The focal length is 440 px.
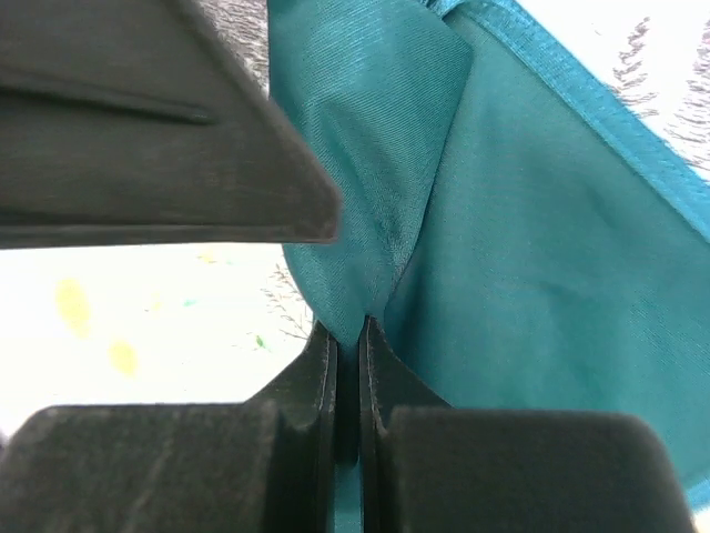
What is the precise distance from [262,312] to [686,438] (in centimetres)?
15.1

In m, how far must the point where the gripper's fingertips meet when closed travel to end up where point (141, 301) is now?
0.12

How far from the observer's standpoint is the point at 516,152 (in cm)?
13.3

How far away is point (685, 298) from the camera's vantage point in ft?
0.41

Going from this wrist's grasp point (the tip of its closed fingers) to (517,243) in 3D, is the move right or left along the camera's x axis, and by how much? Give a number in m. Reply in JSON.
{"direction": "right", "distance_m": 0.053}

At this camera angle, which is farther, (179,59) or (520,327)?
(520,327)

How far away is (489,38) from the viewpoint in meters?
0.13

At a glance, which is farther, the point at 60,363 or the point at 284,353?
the point at 60,363

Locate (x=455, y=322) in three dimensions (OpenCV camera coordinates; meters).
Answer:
(0.034, 0.017, 0.149)

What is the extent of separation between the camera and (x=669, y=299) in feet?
0.41

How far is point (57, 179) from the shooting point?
0.233 feet

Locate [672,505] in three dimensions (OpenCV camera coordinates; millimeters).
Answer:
(22, 16, 30)

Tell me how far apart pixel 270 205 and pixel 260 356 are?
0.363 ft

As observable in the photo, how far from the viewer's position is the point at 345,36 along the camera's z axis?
12.0 cm

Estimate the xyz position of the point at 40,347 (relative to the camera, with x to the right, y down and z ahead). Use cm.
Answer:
(-17.9, 4.3, 24.5)

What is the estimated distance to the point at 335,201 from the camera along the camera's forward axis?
97 millimetres

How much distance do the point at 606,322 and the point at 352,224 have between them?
8.4cm

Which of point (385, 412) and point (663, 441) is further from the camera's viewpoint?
point (663, 441)

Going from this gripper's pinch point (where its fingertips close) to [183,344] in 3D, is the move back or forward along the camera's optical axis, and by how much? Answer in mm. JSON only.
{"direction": "forward", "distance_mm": 52}

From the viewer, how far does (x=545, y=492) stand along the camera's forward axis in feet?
0.10

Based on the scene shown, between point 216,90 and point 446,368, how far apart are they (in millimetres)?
115

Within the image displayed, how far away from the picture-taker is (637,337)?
13.0 centimetres

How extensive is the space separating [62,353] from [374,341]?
20.6 cm

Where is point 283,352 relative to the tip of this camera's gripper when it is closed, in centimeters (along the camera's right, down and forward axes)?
(-2.8, 1.4, 3.1)

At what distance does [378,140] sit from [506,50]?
0.154ft

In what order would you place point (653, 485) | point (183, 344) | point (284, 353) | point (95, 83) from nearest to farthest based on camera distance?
point (653, 485) < point (95, 83) < point (284, 353) < point (183, 344)

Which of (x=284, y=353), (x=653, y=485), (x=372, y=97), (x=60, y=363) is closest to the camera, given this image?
(x=653, y=485)
